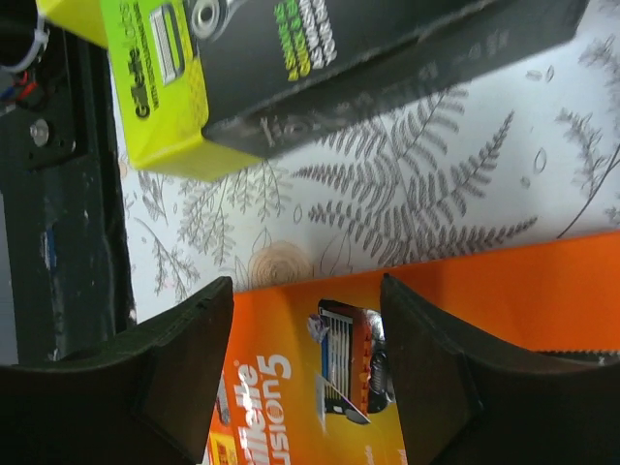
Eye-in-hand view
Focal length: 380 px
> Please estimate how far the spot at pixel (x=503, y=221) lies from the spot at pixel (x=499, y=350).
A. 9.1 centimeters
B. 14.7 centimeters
A
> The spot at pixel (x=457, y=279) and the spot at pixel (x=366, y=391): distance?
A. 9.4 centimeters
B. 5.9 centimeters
B
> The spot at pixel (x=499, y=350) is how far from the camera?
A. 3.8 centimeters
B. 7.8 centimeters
B
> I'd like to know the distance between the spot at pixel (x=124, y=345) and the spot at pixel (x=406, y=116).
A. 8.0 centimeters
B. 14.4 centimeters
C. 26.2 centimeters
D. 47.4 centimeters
B
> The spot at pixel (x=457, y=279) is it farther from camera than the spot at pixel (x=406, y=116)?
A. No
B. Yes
A
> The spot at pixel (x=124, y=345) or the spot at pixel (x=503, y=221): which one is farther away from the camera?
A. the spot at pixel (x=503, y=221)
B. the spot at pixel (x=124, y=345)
A
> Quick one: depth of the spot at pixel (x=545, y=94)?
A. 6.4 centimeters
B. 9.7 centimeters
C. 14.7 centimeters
C
